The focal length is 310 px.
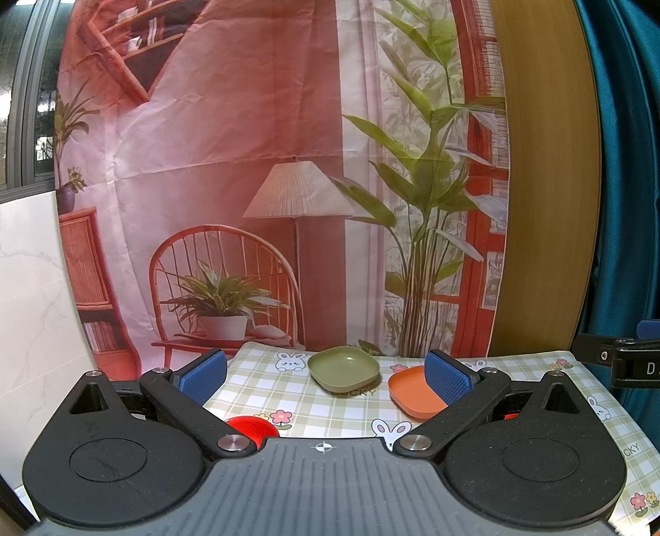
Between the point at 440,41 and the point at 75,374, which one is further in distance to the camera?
the point at 75,374

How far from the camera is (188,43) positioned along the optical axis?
495 millimetres

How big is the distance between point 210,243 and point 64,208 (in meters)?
0.518

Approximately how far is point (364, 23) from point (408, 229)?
0.455 metres

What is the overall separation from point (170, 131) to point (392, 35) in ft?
1.700

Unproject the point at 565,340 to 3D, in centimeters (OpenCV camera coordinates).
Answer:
(67.7, 17.8, 65.1)

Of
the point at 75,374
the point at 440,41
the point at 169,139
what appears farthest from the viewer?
the point at 75,374

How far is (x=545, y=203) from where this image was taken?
56.4 cm

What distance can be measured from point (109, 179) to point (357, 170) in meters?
0.608

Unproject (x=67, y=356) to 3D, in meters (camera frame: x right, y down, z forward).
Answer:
(-0.869, 0.268, 0.742)

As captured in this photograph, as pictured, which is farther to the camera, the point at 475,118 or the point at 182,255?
the point at 182,255

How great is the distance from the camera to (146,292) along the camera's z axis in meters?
0.700

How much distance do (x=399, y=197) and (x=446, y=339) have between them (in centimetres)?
36.8

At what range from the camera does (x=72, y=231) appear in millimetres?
650

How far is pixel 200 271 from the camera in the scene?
2.251ft

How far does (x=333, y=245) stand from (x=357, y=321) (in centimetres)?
19.8

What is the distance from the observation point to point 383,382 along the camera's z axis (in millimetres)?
608

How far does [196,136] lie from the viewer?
0.572 metres

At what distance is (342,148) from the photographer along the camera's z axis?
1.867 feet

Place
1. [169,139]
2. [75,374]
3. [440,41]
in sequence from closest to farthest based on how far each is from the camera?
[440,41]
[169,139]
[75,374]

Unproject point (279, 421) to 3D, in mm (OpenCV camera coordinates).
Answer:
(-78, 257, 502)

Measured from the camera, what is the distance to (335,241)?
0.646 m

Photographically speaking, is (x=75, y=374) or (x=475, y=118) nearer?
(x=475, y=118)
